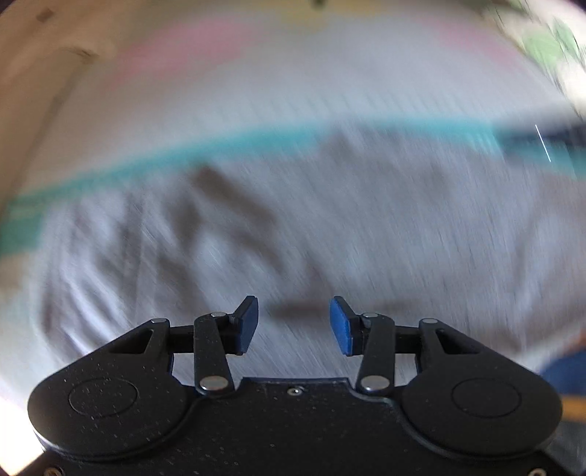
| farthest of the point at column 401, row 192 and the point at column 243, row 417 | The point at column 401, row 192 |
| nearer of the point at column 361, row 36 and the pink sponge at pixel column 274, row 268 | Not in this picture |
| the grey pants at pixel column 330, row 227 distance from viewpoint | 9 inches |
